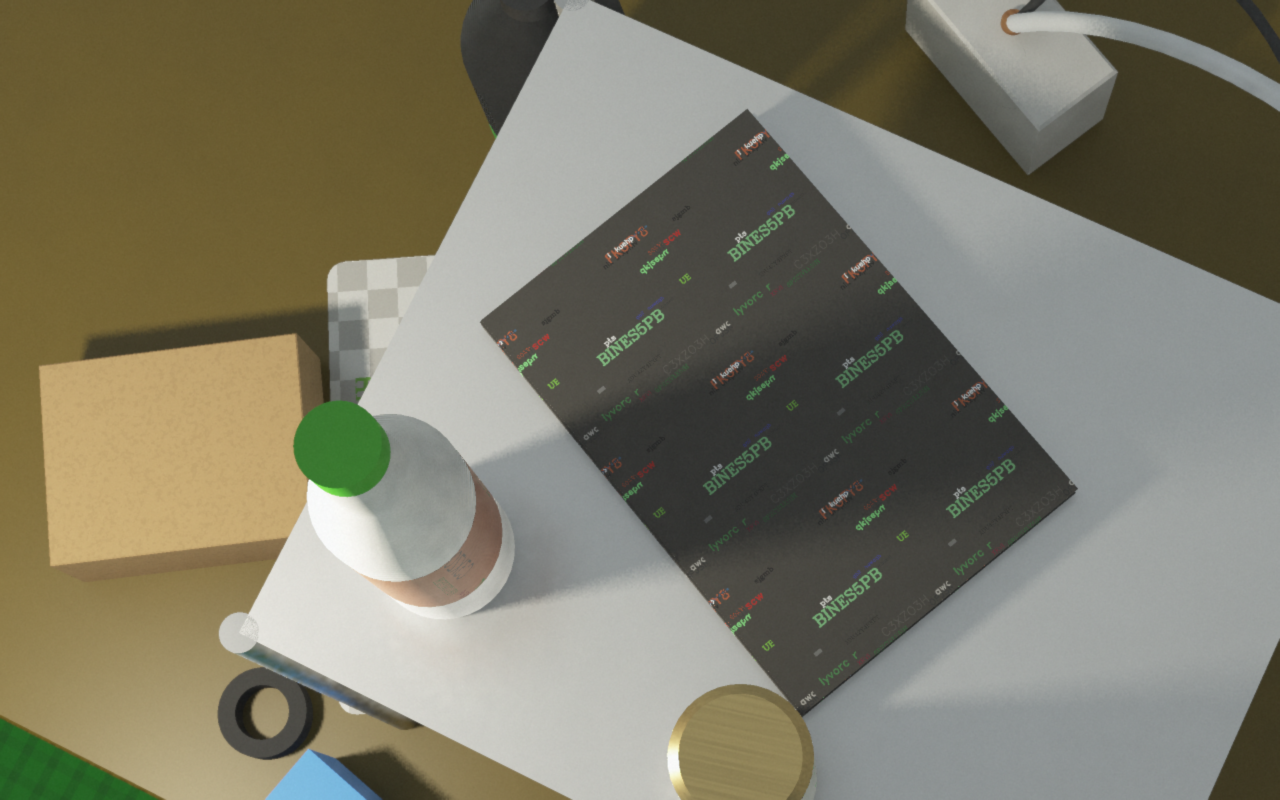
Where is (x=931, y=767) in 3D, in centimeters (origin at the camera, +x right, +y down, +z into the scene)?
(12.0, 15.1, 100.9)

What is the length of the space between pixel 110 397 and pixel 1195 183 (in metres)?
0.657

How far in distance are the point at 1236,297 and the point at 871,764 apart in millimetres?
252

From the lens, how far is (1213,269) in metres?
1.463

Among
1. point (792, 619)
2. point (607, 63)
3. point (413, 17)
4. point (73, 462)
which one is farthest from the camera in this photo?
point (413, 17)

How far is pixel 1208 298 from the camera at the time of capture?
104.2 cm

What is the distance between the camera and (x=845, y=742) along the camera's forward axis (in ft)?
3.327

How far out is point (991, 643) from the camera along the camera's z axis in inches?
40.08

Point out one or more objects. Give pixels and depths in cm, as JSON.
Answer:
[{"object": "box", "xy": [175, 456], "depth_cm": 141.8}]

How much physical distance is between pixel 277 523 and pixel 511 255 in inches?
15.40

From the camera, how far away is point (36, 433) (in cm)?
149.9

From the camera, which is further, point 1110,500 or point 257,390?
point 257,390

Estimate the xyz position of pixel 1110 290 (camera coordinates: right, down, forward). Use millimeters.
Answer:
(201, -47, 1046)

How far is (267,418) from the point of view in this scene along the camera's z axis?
1.418 meters

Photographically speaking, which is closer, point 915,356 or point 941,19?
point 915,356

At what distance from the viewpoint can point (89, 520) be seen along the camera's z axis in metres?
1.414

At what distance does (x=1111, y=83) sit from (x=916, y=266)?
41.5cm

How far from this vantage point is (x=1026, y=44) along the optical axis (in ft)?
4.628
